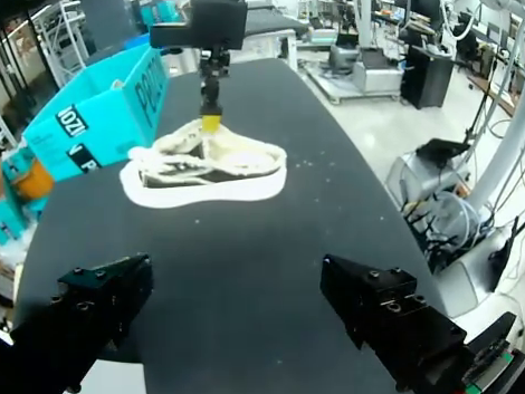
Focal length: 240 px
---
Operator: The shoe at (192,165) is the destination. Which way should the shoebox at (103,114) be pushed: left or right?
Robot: Right.
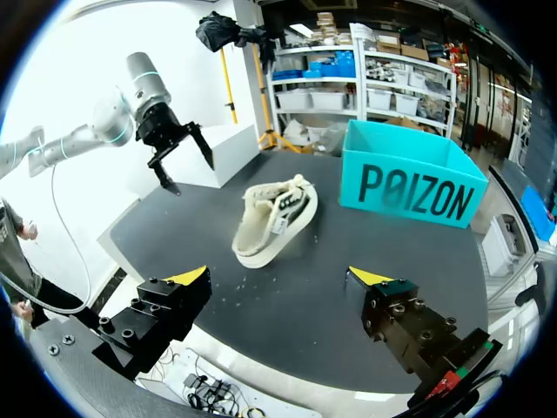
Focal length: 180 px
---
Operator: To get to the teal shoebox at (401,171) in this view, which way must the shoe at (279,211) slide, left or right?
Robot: Right.
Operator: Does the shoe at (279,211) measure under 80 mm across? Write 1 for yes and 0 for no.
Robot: 0
